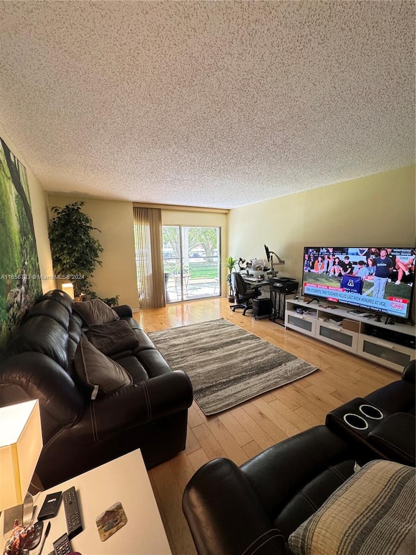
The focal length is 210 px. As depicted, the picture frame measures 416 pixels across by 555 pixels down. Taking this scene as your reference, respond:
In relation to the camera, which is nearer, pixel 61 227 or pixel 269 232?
pixel 61 227

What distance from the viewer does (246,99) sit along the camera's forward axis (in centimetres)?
136

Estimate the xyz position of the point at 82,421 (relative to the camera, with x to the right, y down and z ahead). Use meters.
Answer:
(-0.67, 0.76, 1.14)

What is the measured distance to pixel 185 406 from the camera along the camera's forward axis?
1.39 metres

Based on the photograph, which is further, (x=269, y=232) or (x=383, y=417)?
(x=269, y=232)

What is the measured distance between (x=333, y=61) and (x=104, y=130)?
159 cm

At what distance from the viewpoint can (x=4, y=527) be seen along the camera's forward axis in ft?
2.45

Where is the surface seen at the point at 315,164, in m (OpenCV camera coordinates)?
(1.26, -1.32, 2.52)

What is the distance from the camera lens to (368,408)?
4.22 feet

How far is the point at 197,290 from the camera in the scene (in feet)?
19.7

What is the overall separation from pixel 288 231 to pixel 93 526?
4.26 meters

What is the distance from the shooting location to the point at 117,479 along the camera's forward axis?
36.8 inches

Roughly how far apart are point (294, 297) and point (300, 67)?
129 inches

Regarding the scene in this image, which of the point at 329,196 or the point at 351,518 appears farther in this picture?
the point at 329,196

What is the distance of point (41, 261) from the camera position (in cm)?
266

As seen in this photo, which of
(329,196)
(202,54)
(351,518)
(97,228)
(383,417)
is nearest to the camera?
(351,518)

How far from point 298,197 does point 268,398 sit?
332 cm

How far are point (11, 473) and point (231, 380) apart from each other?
2.02 metres

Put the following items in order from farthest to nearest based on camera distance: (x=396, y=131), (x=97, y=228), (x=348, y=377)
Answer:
(x=97, y=228) > (x=348, y=377) > (x=396, y=131)

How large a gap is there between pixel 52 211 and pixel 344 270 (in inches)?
189

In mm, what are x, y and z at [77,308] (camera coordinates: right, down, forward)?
(-1623, 388, 2676)

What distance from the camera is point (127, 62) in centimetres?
106

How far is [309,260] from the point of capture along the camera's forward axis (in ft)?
11.3
